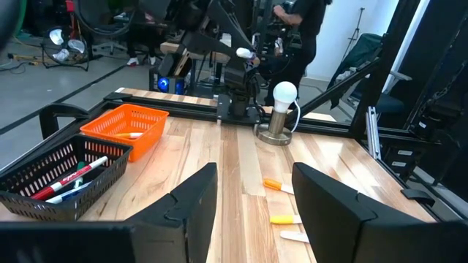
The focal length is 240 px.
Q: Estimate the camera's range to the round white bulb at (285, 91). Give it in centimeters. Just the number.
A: 57
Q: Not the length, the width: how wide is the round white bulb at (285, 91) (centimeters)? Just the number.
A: 5
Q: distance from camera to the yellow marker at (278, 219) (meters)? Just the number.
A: 0.37
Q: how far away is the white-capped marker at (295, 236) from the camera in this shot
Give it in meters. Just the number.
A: 0.35
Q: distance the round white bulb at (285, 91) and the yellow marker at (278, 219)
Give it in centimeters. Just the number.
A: 31
